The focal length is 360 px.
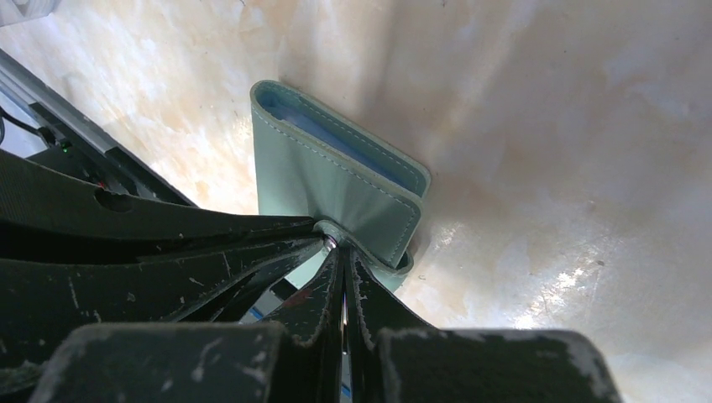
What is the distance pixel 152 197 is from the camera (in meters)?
0.345

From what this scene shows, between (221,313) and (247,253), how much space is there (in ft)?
0.098

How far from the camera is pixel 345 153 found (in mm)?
131

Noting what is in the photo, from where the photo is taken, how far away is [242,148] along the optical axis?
0.616ft

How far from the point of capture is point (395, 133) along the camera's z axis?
12.0 cm

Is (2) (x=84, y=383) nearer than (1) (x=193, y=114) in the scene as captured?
Yes

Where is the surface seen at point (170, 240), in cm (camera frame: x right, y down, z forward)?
(-5.0, 1.0, 9.8)

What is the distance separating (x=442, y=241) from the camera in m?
0.135

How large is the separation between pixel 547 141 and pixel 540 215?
0.077ft

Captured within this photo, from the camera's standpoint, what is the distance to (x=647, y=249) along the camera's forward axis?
9.1cm

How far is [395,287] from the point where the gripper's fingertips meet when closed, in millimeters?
24

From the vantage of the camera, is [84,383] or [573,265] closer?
[84,383]

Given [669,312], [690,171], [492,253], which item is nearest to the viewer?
[690,171]

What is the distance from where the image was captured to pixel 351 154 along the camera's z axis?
0.131 metres

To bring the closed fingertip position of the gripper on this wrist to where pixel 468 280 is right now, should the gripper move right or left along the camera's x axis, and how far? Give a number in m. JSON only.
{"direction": "right", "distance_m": 0.047}

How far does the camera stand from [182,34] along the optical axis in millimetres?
163

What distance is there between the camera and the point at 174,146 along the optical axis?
24.4 cm

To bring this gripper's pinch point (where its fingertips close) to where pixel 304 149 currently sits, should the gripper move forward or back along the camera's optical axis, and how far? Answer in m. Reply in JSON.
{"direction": "back", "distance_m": 0.019}

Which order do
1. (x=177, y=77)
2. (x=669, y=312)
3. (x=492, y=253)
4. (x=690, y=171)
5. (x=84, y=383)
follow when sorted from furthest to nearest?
(x=177, y=77) > (x=492, y=253) > (x=669, y=312) > (x=690, y=171) > (x=84, y=383)

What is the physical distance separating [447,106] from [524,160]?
0.085ft

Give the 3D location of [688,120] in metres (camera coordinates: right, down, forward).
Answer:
(0.066, -0.017, 0.072)

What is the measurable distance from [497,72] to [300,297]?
7.5 cm

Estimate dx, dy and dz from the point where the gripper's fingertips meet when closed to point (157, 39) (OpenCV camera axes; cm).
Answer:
(-9.5, -10.3, 3.0)

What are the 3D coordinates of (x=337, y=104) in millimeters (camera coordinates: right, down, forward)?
(-7, -35, 129)

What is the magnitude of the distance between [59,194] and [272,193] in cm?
8.6

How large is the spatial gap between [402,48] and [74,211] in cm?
9.0

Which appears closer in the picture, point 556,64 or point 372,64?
point 556,64
